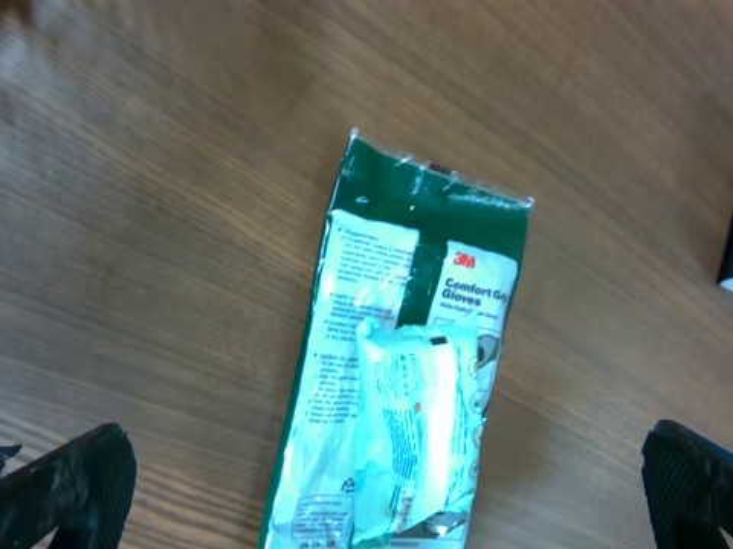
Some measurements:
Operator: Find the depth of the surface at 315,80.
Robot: Close to 10.9 in.
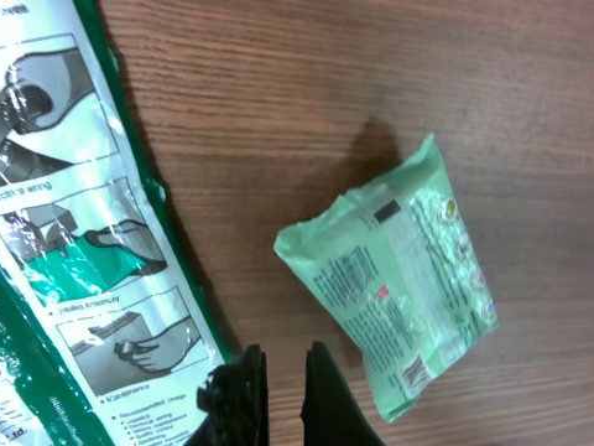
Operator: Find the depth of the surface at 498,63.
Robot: Close to 7.1 in.
